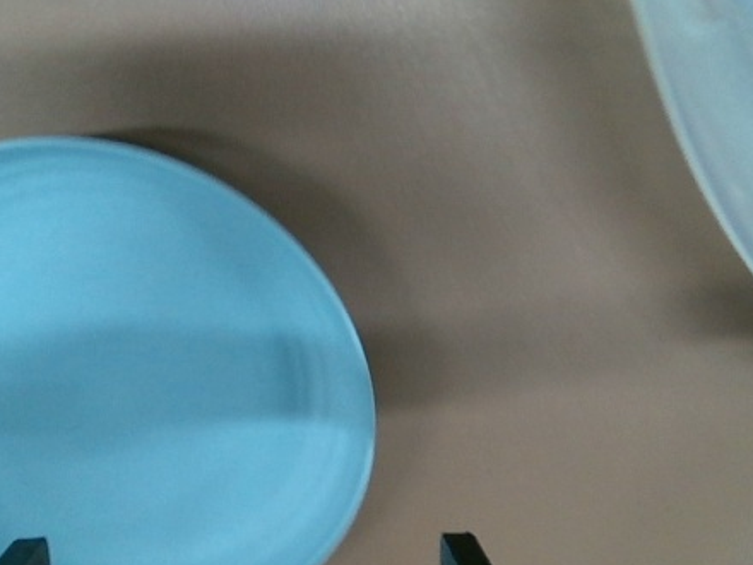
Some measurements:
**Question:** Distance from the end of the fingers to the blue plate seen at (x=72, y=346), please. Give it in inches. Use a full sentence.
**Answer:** The straight-line distance between the gripper tips and the blue plate seen at (x=72, y=346) is 4.8 inches.

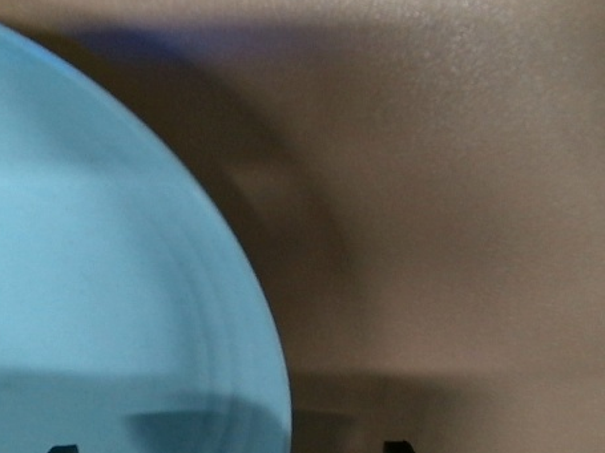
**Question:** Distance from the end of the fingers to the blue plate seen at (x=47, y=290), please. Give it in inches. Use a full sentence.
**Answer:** The straight-line distance between the gripper tips and the blue plate is 3.0 inches.

